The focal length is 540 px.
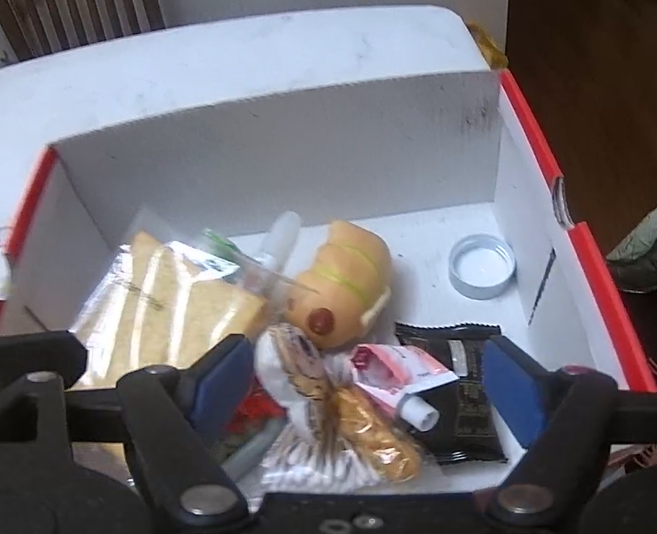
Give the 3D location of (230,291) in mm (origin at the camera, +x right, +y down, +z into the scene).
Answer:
(-44, 11, 241)

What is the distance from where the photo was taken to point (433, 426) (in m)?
0.241

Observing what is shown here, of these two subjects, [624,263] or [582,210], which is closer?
[624,263]

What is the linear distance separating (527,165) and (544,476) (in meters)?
0.219

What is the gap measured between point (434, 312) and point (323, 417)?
0.106 metres

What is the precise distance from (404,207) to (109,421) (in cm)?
29.1

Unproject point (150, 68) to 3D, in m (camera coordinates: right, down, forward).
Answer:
(-0.198, -0.211, 0.536)

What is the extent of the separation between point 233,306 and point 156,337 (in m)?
0.038

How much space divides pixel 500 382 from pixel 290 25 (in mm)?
523

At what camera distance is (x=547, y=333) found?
0.845 feet

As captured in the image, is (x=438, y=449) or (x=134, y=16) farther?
(x=134, y=16)

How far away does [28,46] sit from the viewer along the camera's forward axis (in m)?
1.165

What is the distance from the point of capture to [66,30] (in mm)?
1171

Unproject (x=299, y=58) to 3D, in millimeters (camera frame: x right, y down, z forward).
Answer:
(-31, -205, 502)

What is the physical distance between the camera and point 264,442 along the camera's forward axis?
0.868ft

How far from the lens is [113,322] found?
235mm

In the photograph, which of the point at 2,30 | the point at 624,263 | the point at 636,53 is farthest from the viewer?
the point at 636,53

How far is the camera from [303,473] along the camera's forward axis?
0.249 meters

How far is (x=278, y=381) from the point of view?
230 mm

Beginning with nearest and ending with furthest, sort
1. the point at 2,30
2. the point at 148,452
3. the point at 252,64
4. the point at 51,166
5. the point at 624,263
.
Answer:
the point at 148,452
the point at 51,166
the point at 252,64
the point at 624,263
the point at 2,30

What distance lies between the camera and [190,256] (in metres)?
0.250

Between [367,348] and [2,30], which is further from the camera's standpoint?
[2,30]

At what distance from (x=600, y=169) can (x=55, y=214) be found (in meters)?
1.411
